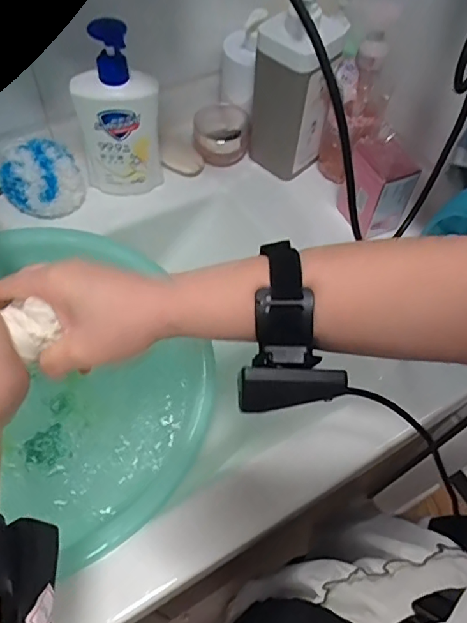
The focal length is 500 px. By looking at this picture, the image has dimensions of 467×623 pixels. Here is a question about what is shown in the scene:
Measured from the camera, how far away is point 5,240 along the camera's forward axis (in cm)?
54.1

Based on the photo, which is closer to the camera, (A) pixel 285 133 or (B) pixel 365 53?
(B) pixel 365 53

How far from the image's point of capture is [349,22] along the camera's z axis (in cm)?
54.8

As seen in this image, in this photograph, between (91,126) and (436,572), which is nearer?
(436,572)

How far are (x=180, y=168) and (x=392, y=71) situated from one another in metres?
0.275

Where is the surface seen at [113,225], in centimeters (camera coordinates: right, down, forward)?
(-16.6, -11.9, 68.8)

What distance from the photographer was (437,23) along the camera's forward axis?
484 mm

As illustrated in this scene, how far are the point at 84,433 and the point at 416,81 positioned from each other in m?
0.515

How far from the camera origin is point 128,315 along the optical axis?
32.0 cm

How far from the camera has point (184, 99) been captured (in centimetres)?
67.3

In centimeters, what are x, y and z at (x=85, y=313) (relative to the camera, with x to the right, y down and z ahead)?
(-9.5, 0.1, 32.1)

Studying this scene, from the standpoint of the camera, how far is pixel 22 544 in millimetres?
252

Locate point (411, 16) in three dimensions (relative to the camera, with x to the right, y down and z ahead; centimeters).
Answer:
(18.5, -30.6, 51.9)

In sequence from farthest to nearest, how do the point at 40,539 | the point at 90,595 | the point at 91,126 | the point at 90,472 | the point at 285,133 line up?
the point at 285,133 > the point at 91,126 > the point at 90,472 > the point at 90,595 > the point at 40,539

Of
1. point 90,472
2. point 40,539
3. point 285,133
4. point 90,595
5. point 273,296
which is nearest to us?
point 40,539

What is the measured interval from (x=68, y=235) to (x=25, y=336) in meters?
0.244

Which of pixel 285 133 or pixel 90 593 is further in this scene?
pixel 285 133

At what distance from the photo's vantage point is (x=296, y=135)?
58.3 centimetres

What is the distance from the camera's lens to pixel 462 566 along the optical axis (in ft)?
1.057

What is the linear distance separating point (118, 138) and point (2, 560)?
1.443ft

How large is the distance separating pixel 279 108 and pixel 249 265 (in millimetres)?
317

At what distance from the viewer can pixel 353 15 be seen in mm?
539

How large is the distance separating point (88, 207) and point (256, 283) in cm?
44.5
